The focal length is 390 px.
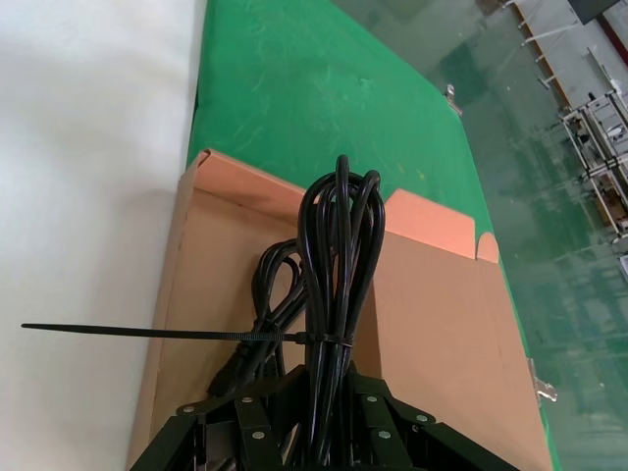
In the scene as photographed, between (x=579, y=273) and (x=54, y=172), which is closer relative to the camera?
(x=54, y=172)

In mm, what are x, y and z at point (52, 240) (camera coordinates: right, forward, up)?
(-179, 259, -2)

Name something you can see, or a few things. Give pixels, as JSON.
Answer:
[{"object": "black tie", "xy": [148, 335]}]

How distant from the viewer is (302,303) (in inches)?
12.55

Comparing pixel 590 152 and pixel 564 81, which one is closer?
pixel 590 152

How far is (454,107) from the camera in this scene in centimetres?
84.0

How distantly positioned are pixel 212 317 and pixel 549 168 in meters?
4.274

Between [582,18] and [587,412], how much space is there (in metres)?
4.777

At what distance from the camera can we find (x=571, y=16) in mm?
5010

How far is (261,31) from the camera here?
0.496 m

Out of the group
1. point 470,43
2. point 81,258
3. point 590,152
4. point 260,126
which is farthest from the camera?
point 590,152

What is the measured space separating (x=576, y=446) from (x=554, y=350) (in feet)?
1.673

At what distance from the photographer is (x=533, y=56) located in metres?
5.428

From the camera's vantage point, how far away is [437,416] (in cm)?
33.1

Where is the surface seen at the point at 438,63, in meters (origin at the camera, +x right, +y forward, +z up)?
(0.976, 3.053, 1.392)

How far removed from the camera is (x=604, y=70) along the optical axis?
15.666 feet

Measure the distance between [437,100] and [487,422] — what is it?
25.22 inches

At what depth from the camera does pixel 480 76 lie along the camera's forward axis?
362.0 centimetres
